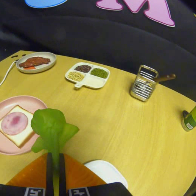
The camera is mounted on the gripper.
Q1. Out of the point at (46, 68) and the pink plate at (1, 143), which is closer in?
1. the point at (46, 68) 2. the pink plate at (1, 143)
A1. 2

Q2. depth of the white tray at (109, 171)
1. 23.2 cm 2. 13.1 cm 3. 40.9 cm
A2. 1

Q3. If you stretched a string from the white tray at (109, 171) straight to the pink plate at (1, 143), how long would it be?
1. 46.1 cm 2. 9.7 cm 3. 16.3 cm 4. 27.4 cm
A3. 4

Q4. So how far away from us is the point at (63, 59) in this picture?
1. 13.0 cm 2. 21.5 cm 3. 58.4 cm 4. 35.4 cm
A4. 3

